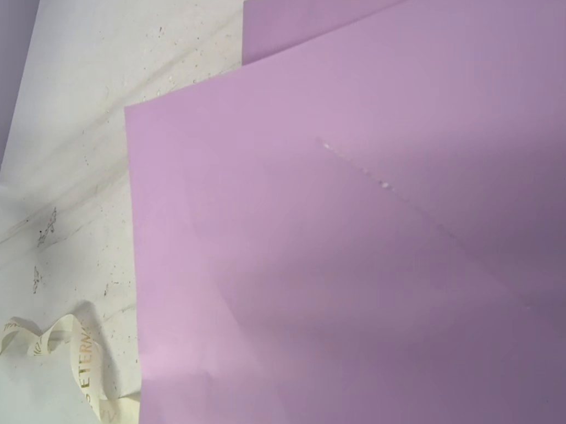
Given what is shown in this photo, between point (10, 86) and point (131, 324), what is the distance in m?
0.448

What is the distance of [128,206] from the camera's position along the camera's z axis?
11.98 inches

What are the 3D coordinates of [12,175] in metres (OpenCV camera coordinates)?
(-0.354, -0.046, 0.433)

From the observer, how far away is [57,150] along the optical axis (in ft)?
1.261

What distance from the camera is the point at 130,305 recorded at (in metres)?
0.278

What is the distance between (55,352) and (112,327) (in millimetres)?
89

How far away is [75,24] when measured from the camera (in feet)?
1.377

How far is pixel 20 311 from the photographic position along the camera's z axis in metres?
0.359

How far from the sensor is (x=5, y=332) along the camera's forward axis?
0.361 m

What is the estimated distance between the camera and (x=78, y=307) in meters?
0.310

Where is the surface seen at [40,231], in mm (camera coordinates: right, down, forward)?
(-269, 20, 369)

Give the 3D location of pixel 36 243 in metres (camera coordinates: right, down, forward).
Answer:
(-0.276, 0.032, 0.369)

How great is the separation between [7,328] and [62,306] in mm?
109

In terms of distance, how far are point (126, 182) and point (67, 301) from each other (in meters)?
0.125

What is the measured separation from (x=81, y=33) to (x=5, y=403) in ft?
1.314

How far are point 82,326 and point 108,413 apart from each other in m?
0.078

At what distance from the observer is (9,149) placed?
0.452 meters

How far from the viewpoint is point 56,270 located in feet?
1.112

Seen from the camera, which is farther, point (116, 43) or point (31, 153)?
point (31, 153)

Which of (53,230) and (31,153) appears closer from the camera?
(53,230)
